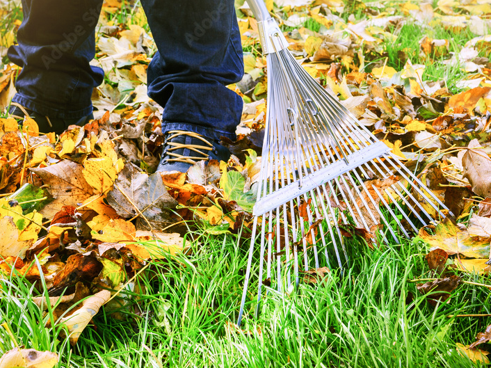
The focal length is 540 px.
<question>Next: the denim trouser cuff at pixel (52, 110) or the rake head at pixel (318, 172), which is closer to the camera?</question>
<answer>rake head</answer>
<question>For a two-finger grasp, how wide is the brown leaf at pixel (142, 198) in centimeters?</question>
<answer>12.2</answer>
